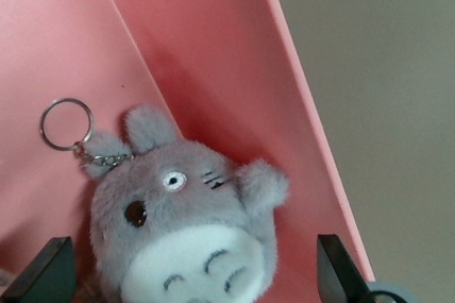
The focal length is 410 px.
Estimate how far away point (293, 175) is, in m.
0.174
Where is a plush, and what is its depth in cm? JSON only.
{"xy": [183, 237], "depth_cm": 16.3}
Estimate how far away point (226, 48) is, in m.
0.157
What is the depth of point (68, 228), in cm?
19.5
